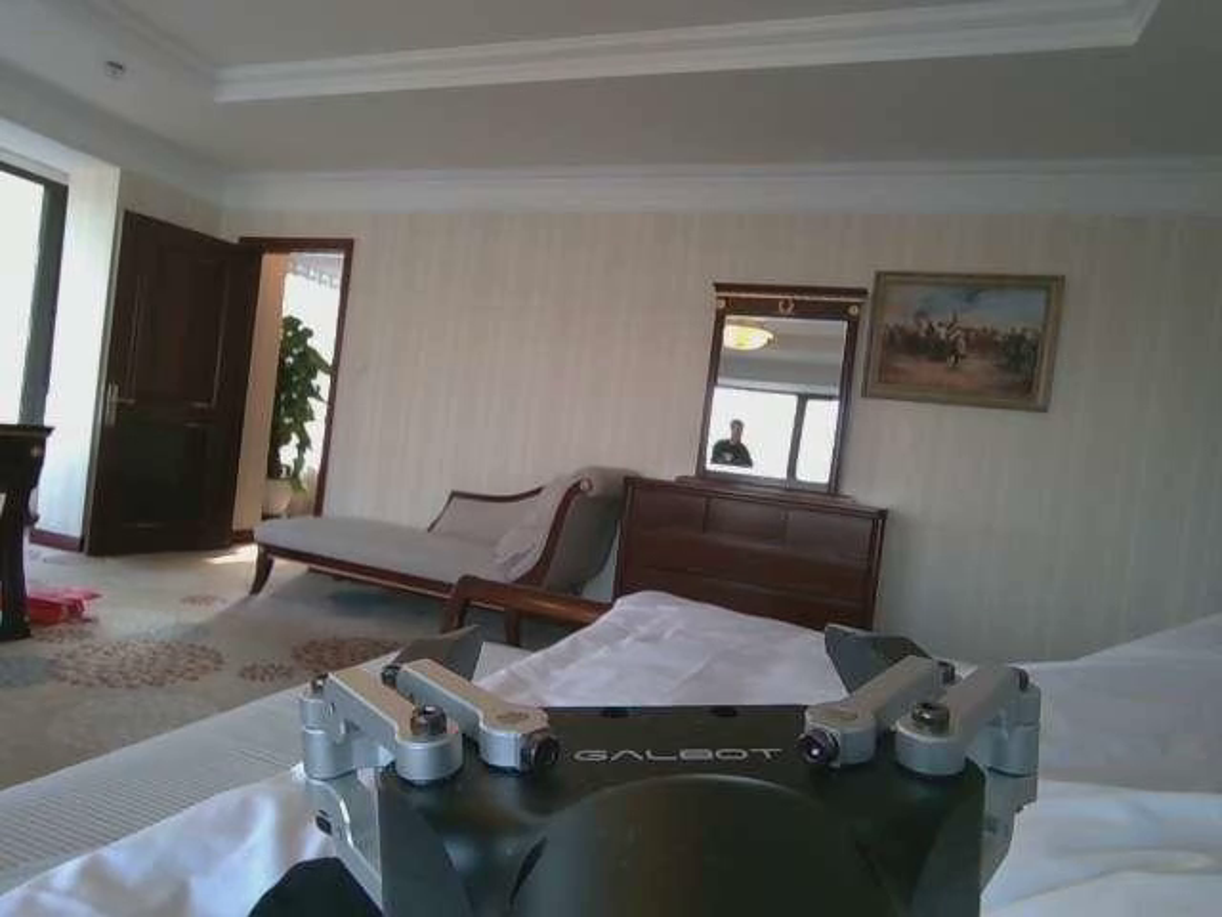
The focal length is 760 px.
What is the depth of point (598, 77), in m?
2.999
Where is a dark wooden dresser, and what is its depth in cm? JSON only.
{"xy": [791, 554], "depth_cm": 321.0}
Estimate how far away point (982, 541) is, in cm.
337.7
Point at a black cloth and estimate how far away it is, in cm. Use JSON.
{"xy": [728, 453], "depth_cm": 375.0}
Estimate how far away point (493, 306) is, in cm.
422.6
